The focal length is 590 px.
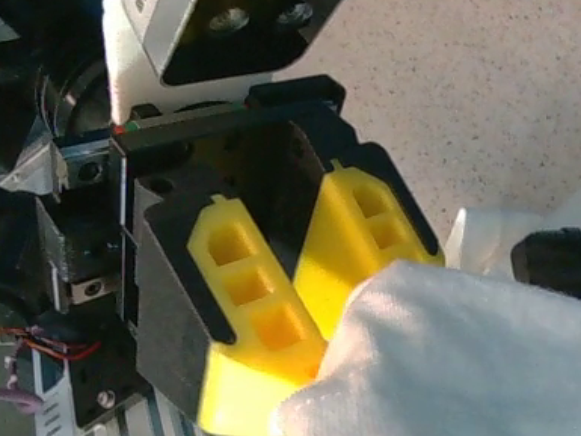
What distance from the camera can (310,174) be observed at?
17.2 centimetres

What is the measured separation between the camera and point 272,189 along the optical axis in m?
0.187

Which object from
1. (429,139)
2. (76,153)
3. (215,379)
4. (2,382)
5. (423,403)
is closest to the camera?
(423,403)

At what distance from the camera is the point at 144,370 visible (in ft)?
0.533

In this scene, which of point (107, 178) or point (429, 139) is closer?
point (107, 178)

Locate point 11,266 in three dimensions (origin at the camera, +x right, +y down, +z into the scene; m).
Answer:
(-0.190, 0.033, 0.402)

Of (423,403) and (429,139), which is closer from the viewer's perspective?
(423,403)

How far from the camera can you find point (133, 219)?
0.157m

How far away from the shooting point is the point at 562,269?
0.291m

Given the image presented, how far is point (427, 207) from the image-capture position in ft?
1.349

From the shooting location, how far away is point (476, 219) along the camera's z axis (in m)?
0.377

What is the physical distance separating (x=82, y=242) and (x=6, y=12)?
0.262 feet

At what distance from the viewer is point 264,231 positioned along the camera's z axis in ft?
0.649

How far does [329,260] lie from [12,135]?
0.493ft

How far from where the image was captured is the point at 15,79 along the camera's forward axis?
8.47 inches

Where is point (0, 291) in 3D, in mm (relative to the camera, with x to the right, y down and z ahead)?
(-196, 50, 398)

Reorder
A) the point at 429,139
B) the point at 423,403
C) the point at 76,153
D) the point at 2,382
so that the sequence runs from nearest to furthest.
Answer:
the point at 423,403, the point at 76,153, the point at 429,139, the point at 2,382

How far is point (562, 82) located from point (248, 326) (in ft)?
1.189

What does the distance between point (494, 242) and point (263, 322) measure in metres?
0.269

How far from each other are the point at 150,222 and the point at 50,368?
44.1cm

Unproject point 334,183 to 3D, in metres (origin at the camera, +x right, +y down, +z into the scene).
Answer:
(0.012, -0.009, 0.165)

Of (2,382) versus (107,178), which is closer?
(107,178)

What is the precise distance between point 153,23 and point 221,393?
86 millimetres
